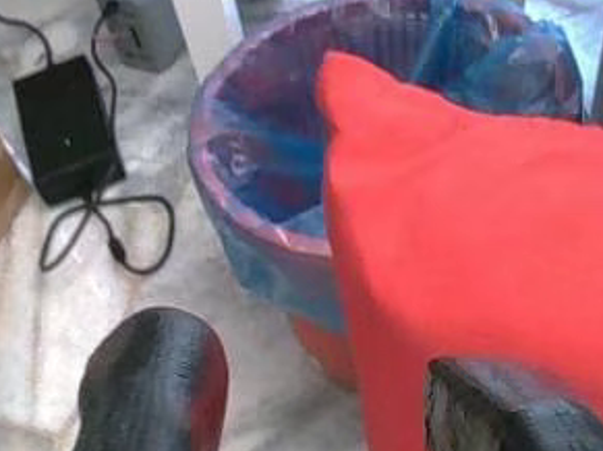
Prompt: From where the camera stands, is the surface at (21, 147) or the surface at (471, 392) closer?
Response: The surface at (471, 392)

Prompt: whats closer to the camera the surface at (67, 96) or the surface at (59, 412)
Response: The surface at (59, 412)

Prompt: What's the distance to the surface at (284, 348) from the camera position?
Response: 791 mm

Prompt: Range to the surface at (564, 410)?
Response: 78 mm

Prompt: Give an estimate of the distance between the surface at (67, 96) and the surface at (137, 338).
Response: 971 mm

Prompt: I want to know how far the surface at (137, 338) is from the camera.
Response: 91 mm

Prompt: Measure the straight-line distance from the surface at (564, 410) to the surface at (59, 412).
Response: 763 mm

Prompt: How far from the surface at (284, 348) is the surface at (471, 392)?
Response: 713 mm

